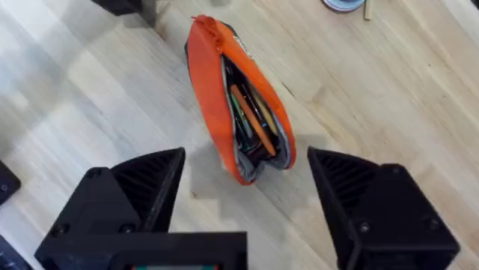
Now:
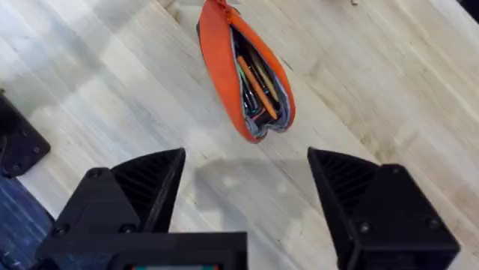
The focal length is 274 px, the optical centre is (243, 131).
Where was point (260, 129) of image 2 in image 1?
[255, 166]
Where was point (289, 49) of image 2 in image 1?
[290, 72]
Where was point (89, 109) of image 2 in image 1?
[64, 139]
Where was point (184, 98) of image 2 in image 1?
[171, 128]
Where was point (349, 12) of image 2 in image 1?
[360, 28]
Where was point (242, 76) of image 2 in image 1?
[236, 107]
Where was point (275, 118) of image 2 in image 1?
[272, 154]
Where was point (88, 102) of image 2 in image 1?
[63, 132]
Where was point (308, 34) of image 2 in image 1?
[313, 54]
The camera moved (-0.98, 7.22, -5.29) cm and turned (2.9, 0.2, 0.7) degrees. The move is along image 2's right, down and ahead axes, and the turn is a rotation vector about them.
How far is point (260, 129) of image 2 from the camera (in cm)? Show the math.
In image 1: (255, 166)
Lens distortion: small
With the camera's turn undone = (255, 166) rotated by (-2.9, -0.2, -0.7) degrees = (255, 180)
Shift in y = 180 - 129 = 51 px
Pixels from centre = 180 - 131 = 49 px
Depth = (focal length × move down - pixels from centre × move ahead) / shift = (274 × 7.22 - 49 × (-5.29)) / 51 = (1978.28 - (-259.21)) / 51 = 2237.49 / 51 = 43.9 cm
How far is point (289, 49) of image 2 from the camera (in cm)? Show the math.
In image 1: (290, 72)
Lens distortion: small
With the camera's turn undone = (290, 72) rotated by (-2.9, -0.2, -0.7) degrees = (288, 86)
Shift in y = 86 - 49 = 37 px
Pixels from centre = 86 - 131 = -45 px
Depth = (focal length × move down - pixels from centre × move ahead) / shift = (274 × 7.22 - (-45) × (-5.29)) / 37 = (1978.28 - 238.05) / 37 = 1740.23 / 37 = 47.0 cm
